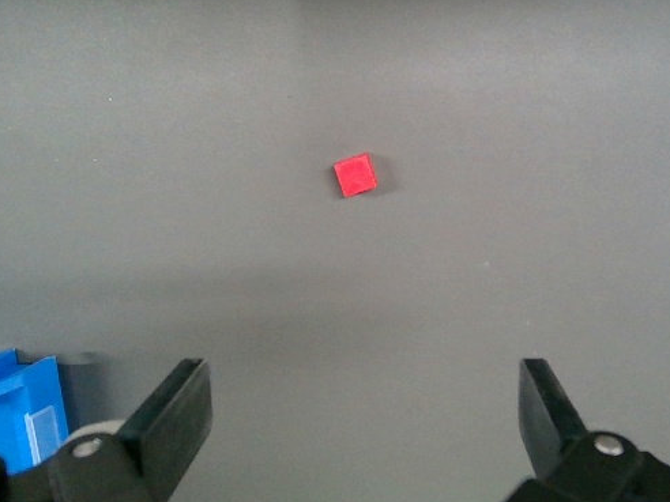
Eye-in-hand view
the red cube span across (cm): 4.0
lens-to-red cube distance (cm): 57.3
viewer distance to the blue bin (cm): 60.1
